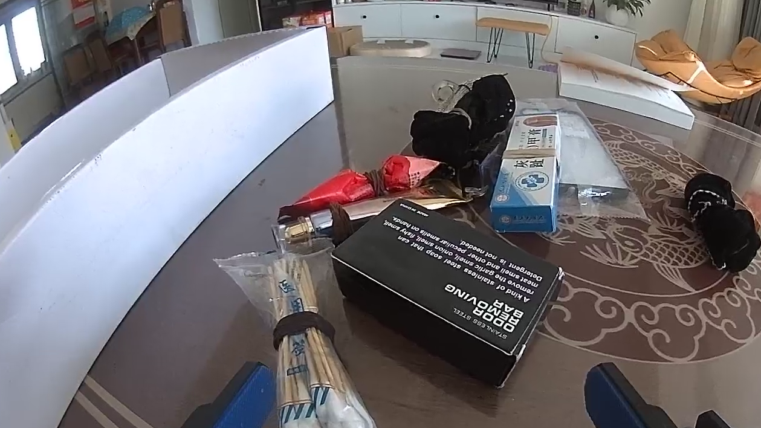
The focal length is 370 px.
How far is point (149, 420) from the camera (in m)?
0.146
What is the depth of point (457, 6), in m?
2.353
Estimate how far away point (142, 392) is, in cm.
15.8
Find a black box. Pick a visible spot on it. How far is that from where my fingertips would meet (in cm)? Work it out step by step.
Where the fingertips would meet: at (425, 356), depth: about 13.1 cm
Black box: at (460, 291), depth: about 16.4 cm
Ahead = object depth - fingertip depth = 16.4 - 13.1 = 3.3 cm
Right of the fingertips: about 1.6 cm
Down from the fingertips: about -2.0 cm
Total distance = sqrt(ahead^2 + right^2 + down^2) = sqrt(3.3^2 + 1.6^2 + (-2.0)^2) = 4.2 cm
